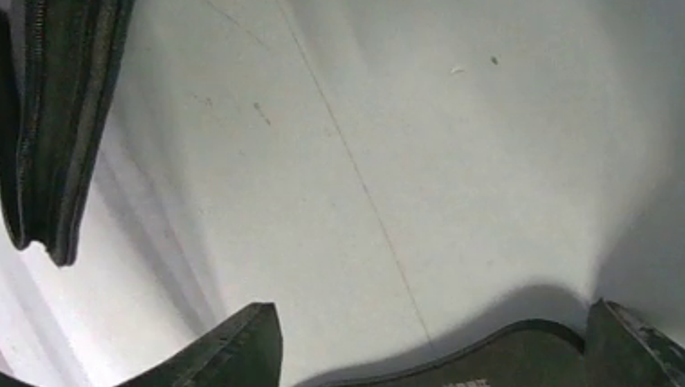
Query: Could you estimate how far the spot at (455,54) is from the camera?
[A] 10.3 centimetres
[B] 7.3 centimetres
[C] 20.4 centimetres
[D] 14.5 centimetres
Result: D
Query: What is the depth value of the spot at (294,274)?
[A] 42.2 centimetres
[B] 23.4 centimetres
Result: B
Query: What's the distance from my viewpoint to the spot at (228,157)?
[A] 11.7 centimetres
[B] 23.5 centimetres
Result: B
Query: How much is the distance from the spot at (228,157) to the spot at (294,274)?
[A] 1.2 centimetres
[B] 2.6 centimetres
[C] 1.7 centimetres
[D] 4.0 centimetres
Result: D
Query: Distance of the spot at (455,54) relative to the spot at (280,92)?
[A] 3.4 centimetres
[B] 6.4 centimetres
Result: B
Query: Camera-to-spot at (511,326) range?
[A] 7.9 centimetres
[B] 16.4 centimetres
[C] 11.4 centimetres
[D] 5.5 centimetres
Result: B
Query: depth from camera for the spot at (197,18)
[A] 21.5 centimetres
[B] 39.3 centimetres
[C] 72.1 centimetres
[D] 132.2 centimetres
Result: A
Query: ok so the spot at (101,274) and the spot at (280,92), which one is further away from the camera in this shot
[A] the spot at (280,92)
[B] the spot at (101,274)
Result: B
